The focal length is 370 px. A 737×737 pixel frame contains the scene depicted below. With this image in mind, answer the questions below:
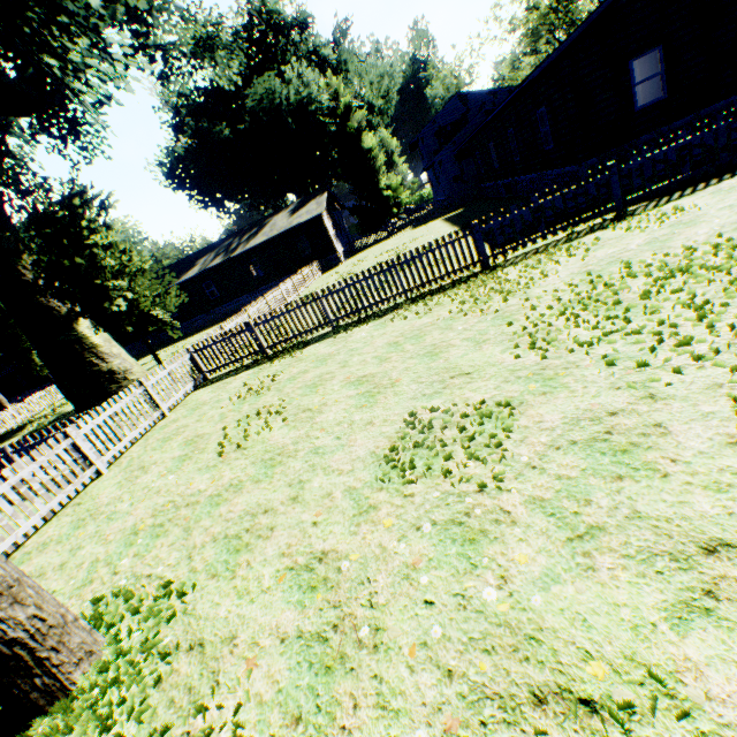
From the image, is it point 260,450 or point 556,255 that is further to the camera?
point 556,255

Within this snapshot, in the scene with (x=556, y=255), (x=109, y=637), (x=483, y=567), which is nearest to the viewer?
(x=483, y=567)

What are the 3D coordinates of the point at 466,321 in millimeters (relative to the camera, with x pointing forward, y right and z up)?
(7441, 1988, 942)

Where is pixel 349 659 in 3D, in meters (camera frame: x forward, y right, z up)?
(2.59, -0.13, -2.04)

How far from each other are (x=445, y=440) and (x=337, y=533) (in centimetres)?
158

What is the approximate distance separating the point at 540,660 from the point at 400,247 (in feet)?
83.1

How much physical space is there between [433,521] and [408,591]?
67cm

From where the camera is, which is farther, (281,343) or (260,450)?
(281,343)

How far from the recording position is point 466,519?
321cm

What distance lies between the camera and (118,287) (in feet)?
41.8

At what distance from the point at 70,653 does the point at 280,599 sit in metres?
2.00

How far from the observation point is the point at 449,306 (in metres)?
8.77

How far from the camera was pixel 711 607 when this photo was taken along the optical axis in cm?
203

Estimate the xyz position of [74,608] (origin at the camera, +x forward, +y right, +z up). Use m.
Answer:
(4.44, -3.55, -2.89)

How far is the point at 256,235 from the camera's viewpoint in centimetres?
3306

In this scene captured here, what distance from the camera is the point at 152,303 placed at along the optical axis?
14852mm

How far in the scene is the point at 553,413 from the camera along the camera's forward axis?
3953 mm

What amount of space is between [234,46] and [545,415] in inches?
1403

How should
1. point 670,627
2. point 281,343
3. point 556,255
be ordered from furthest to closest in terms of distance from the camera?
point 281,343
point 556,255
point 670,627

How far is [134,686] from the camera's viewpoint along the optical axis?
10.2ft

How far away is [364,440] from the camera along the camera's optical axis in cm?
507

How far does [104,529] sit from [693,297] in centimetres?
930

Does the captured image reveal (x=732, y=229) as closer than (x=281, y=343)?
Yes
